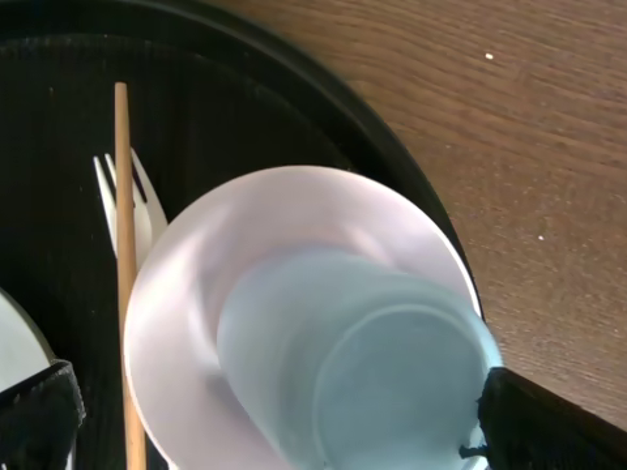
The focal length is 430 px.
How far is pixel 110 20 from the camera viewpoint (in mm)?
177

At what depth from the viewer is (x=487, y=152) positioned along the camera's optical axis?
20.0 centimetres

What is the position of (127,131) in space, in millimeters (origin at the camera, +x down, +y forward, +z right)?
(-43, 170, -78)

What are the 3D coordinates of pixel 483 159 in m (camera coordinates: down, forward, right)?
(-0.034, 0.199, 0.077)

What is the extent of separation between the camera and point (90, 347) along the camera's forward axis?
18.4 cm

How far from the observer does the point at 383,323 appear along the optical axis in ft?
0.283

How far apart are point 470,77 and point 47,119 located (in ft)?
0.643

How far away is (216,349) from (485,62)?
0.570ft

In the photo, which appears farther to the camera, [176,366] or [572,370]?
[572,370]

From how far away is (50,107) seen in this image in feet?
0.605

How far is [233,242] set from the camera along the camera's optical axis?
14.7 centimetres

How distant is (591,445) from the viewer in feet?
0.220

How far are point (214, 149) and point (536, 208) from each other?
0.484ft

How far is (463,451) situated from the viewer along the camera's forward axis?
9.1cm

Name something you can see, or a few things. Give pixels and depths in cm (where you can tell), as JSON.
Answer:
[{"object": "white bowl", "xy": [192, 287], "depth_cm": 14.7}, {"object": "light blue cup", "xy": [374, 380]}, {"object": "white fork", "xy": [144, 227], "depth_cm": 17.5}]

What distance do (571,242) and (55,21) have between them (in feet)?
0.824

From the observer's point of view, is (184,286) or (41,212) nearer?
(184,286)
